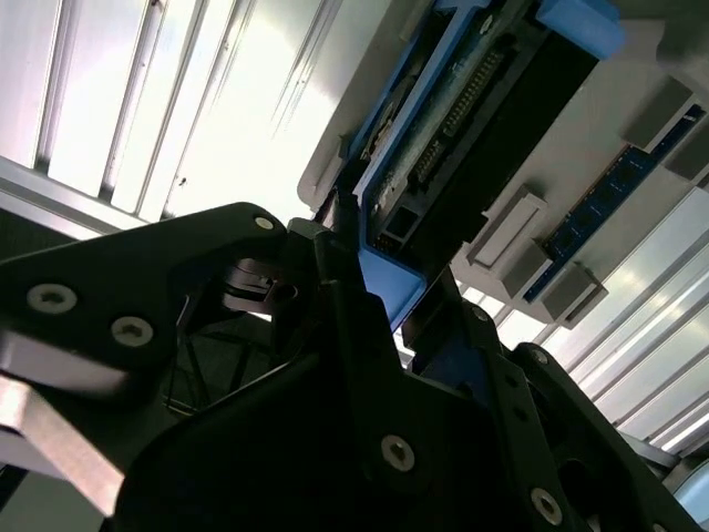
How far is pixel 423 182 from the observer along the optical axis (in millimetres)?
110

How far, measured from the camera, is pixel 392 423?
0.067m

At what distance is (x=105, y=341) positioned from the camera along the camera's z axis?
0.061 meters

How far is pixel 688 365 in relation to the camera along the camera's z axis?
13.48 inches

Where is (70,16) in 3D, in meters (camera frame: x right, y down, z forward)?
(-0.149, -0.131, 0.230)

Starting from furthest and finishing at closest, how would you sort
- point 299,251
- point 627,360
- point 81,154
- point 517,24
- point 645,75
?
point 627,360
point 81,154
point 645,75
point 299,251
point 517,24

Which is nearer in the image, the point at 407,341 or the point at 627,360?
the point at 407,341

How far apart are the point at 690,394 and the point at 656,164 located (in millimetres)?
238

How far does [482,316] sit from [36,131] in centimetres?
28.0

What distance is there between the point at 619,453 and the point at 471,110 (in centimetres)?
8.1

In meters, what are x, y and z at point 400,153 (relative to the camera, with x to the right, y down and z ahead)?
(0.014, -0.032, 0.127)

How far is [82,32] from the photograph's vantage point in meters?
0.233

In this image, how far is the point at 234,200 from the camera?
0.282 m

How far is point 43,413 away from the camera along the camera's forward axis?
0.059m

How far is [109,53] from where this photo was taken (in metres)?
0.238

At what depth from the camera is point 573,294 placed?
0.924 ft

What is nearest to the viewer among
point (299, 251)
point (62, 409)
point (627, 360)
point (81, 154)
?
point (62, 409)

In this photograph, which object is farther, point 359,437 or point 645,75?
point 645,75

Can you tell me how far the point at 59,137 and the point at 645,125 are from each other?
33.7 centimetres

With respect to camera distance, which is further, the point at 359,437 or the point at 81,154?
the point at 81,154

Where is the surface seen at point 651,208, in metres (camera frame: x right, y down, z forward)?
(0.187, -0.034, 0.272)

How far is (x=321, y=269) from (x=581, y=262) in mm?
245

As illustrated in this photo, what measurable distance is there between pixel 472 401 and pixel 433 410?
1.2 centimetres
